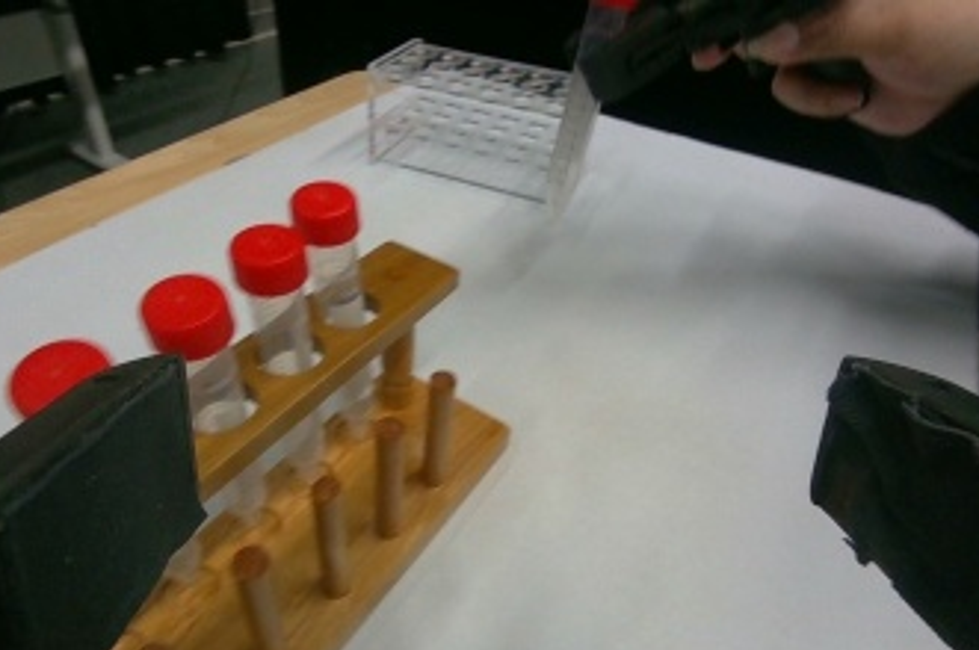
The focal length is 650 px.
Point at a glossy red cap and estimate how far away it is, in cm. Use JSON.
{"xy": [66, 361], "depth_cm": 13.8}
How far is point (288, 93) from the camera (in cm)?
155.9
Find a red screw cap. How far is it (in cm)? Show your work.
Location: (184, 308)
Edges: (172, 279), (203, 356)
Size in pixels = √((203 - 172)² + (356 - 279)²) = 83 px
True size ≈ 2.1 cm
Distance from the camera = focal length · true size / size in pixels = 650 · 2.1 / 83 = 16.4 cm
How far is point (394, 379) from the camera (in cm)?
27.8
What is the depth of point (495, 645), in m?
0.228
